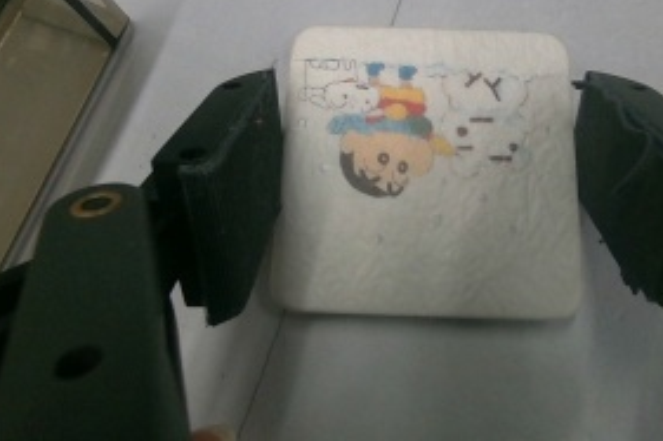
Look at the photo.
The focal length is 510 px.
Width-wise, the small white square printed card comes in at 5.1 centimetres.
Measured from the camera, the small white square printed card is 8.8 centimetres away.
